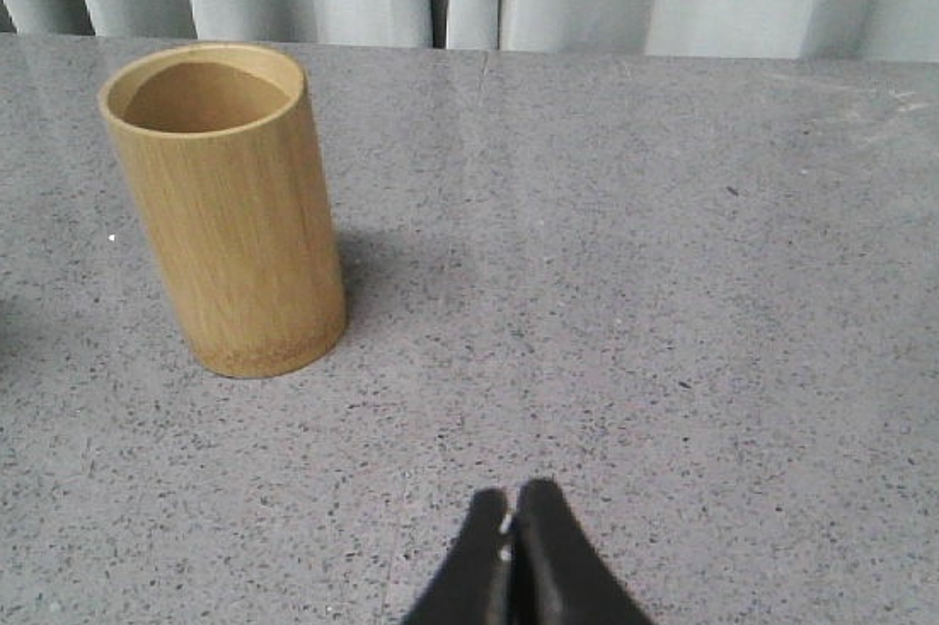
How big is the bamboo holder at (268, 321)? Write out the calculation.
Physical size ≈ 14.7 cm
Edge pixels: (185, 46), (303, 365)
Size in pixels = √((303 − 185)² + (365 − 46)²) = 340 px
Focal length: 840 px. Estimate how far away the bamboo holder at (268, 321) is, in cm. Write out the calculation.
Depth = focal length × physical size / size in pixels = 840 × 14.7 / 340 = 36.3 cm
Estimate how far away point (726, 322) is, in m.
0.42
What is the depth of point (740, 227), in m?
0.49
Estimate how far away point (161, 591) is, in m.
0.31
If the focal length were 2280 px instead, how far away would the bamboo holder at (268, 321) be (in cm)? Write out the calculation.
Depth = focal length × physical size / size in pixels = 2280 × 14.7 / 340 = 98.6 cm
